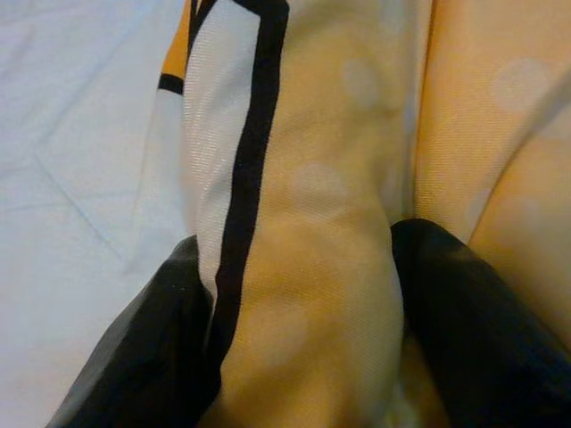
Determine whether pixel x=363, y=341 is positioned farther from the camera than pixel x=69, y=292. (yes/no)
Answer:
no
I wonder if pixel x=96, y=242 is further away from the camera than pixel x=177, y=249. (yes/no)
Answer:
yes
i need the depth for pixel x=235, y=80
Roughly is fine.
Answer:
I'd say 73 mm.
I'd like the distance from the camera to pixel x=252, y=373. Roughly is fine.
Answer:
Approximately 64 mm.
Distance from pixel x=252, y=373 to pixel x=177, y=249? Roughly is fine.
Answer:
approx 32 mm
